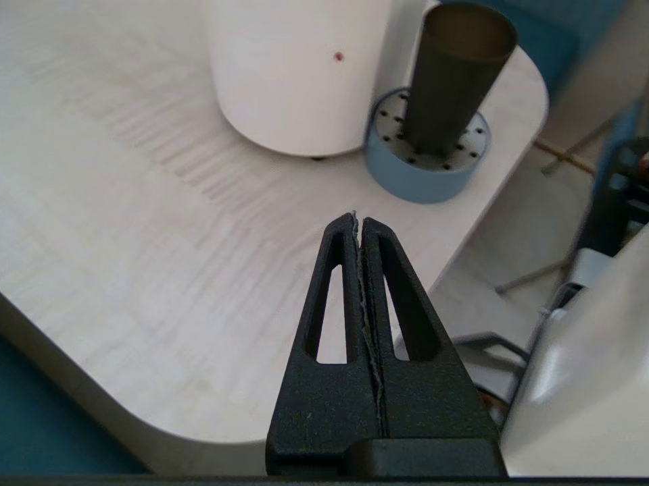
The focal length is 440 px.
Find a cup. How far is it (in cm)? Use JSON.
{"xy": [468, 39], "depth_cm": 37.6}
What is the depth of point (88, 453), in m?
0.58
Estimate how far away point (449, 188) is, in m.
0.44
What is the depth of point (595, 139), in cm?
130.7
